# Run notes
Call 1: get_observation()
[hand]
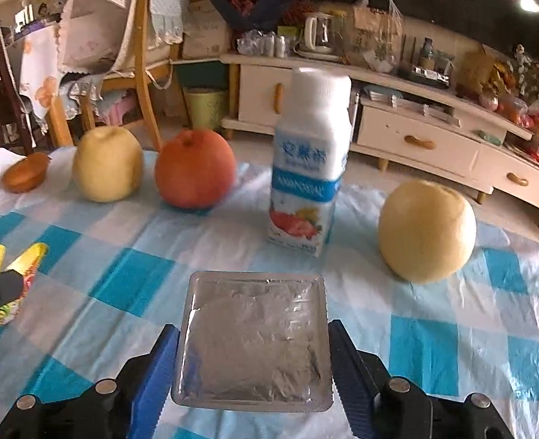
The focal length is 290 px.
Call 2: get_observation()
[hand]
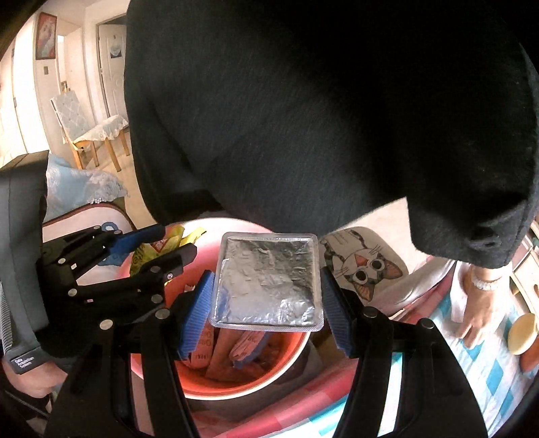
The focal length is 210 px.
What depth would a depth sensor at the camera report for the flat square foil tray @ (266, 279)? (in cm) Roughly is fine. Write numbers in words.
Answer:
Eleven centimetres.
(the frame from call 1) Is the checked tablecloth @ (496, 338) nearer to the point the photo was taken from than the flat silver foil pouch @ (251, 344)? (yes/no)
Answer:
No.
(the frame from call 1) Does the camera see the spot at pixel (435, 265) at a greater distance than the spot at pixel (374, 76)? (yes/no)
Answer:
No.
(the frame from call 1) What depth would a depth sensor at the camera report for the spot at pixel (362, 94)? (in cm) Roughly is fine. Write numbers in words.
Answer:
One hundred twelve centimetres.
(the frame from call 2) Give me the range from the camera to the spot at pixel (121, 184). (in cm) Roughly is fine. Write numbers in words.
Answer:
Fifty-six centimetres.
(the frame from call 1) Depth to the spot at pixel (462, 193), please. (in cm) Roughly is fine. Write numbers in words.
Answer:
One hundred twenty centimetres.
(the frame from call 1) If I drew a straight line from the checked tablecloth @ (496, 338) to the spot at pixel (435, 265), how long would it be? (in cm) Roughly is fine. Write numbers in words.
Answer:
Nine centimetres.
